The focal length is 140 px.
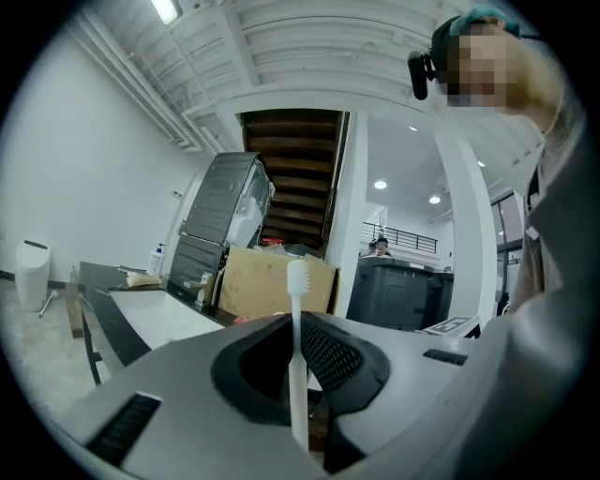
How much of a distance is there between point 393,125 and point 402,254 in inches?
209.49

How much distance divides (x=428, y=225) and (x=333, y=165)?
7312mm

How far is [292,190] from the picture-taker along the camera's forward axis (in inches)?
79.90

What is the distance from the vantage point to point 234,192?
3.324ft

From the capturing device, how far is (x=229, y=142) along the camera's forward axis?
185.7 cm

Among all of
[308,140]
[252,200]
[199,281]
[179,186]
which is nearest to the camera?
[199,281]

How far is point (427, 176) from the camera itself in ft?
11.32

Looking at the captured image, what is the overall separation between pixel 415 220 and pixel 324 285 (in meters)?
7.79

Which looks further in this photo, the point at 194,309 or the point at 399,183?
the point at 399,183

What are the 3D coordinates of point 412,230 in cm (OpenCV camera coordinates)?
(547.0, -49.9, 582.0)

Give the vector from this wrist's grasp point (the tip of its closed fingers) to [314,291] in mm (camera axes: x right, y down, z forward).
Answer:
(52, 164, 474)

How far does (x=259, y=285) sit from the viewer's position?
614mm

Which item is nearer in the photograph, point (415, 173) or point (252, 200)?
point (252, 200)

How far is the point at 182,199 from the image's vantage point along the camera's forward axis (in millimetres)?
2114

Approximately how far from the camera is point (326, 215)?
214.4 cm

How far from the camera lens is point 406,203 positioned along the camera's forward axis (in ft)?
17.02

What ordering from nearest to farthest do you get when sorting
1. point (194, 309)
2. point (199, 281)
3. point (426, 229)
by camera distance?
point (194, 309) → point (199, 281) → point (426, 229)

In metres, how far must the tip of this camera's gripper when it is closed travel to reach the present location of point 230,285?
0.65

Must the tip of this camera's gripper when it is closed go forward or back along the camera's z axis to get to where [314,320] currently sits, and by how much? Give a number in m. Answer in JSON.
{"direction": "back", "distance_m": 0.018}

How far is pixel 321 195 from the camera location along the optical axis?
1.96m

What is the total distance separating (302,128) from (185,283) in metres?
1.82

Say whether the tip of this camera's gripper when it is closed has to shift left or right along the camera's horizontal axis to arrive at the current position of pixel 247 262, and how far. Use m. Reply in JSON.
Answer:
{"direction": "left", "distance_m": 0.252}

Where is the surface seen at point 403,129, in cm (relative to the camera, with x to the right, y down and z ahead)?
(248.9, -267.6, 243.8)

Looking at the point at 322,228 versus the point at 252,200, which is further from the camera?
the point at 322,228

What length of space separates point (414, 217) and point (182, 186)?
8.75m

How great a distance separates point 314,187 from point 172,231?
257.1cm

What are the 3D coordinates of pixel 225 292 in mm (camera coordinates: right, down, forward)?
(-369, 255, 628)
